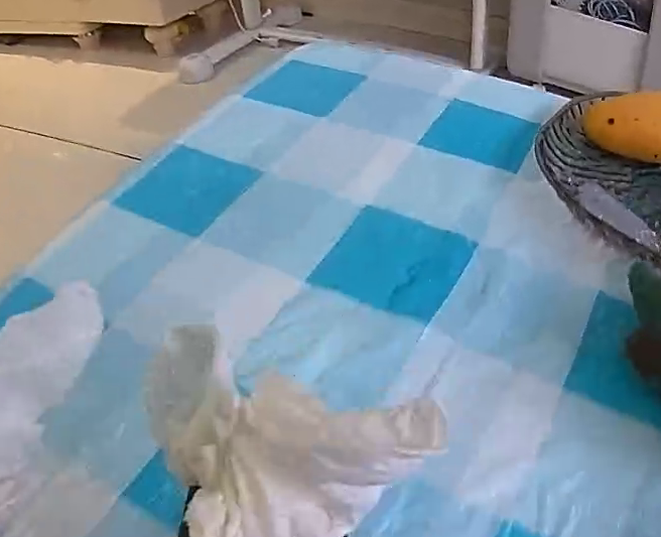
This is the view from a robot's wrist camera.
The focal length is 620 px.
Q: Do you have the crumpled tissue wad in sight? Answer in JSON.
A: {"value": true}
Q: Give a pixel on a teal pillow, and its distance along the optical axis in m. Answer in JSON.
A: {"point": null, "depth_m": null}
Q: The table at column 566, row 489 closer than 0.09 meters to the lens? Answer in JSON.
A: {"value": false}
